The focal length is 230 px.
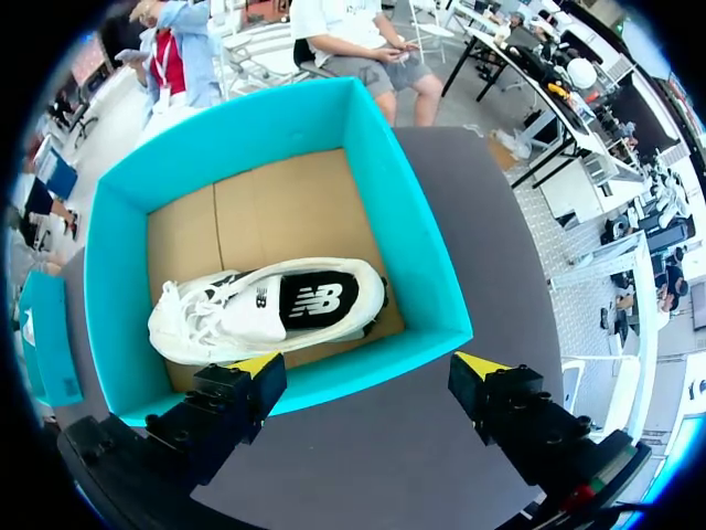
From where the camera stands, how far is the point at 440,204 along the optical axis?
0.350 metres

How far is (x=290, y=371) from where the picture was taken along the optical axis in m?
0.242

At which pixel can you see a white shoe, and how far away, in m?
(266, 310), 0.168 m

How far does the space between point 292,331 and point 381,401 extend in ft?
0.489

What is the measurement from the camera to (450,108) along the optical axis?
59.88 inches

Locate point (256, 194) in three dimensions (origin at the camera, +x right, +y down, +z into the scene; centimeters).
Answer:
(-15.9, -10.8, 28.8)

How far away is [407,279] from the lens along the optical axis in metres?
0.246

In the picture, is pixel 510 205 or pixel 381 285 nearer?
pixel 381 285

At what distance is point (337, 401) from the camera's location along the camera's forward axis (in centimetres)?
26.1

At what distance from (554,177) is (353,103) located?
1997mm

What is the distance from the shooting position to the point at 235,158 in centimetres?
25.4

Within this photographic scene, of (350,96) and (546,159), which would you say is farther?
(546,159)

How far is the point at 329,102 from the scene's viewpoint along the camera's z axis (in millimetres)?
225

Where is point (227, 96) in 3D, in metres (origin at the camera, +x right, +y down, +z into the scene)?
(-0.621, -0.768, 0.656)

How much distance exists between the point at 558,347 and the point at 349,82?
1.921 ft

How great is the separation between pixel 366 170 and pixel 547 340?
447mm

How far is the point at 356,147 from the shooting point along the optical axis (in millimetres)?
268

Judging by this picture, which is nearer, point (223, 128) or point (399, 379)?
point (223, 128)
